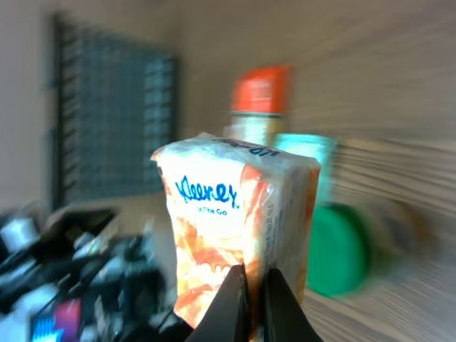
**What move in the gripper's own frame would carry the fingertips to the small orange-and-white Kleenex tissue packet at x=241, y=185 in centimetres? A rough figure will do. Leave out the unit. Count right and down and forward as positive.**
(+0, -3, +1)

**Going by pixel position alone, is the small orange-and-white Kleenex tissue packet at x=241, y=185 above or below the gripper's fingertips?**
above

